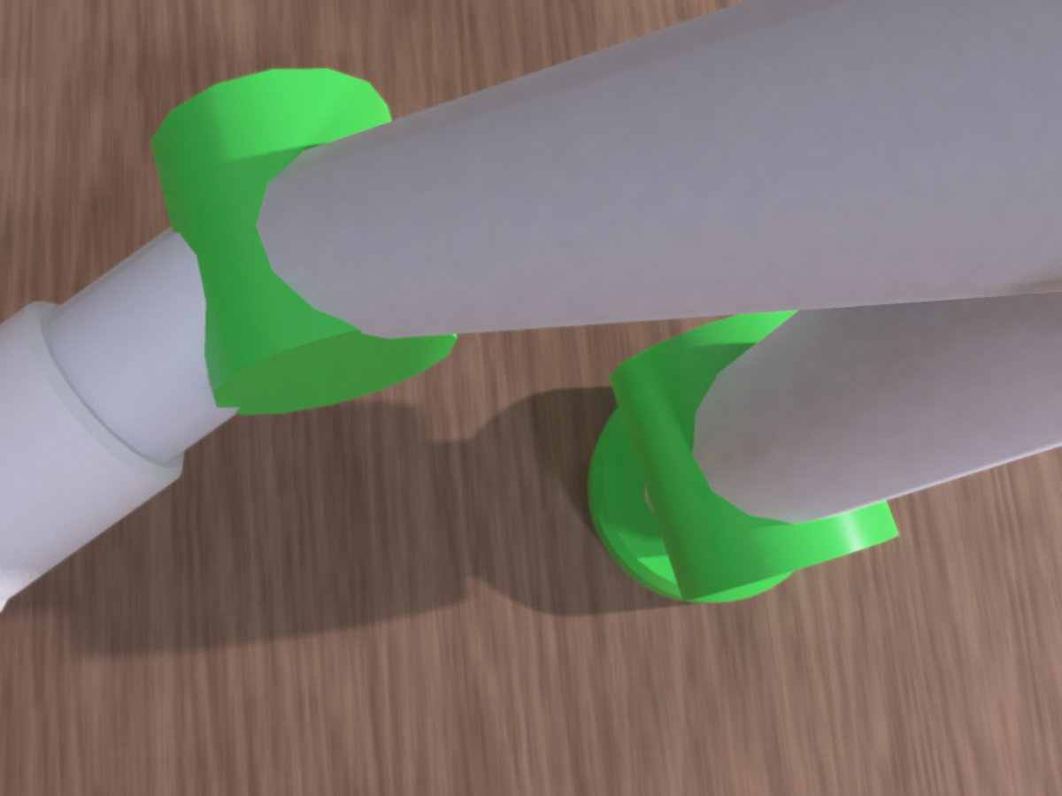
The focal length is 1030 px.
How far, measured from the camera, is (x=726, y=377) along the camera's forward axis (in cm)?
30.0

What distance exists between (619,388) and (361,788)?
20.1cm

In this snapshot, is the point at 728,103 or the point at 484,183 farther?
the point at 484,183

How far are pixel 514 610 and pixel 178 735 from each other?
0.145 metres

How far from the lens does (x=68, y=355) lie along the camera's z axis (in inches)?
11.22

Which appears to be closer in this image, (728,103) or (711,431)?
(728,103)

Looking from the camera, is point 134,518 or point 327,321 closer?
point 327,321

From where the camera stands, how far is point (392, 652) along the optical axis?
1.401 feet

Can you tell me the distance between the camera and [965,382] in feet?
0.620

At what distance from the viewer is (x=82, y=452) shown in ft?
0.927

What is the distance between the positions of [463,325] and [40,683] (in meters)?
0.292

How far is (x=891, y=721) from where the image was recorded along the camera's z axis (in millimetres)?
423

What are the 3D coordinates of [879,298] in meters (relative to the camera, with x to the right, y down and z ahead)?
(0.057, -0.016, 0.170)

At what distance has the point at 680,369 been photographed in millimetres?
319

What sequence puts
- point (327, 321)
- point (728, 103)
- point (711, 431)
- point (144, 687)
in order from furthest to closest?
point (144, 687), point (711, 431), point (327, 321), point (728, 103)

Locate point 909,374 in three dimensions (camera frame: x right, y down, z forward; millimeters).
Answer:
(74, -5, 202)

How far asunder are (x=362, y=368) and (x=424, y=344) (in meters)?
0.021

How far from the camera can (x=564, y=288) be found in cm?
20.4

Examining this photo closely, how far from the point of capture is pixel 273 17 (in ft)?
1.594

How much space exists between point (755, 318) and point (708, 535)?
6.8 centimetres

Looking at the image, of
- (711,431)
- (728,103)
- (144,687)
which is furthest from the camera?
(144,687)

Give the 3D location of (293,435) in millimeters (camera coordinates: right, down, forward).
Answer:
(-102, 16, 445)

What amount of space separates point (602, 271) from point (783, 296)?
0.035 metres
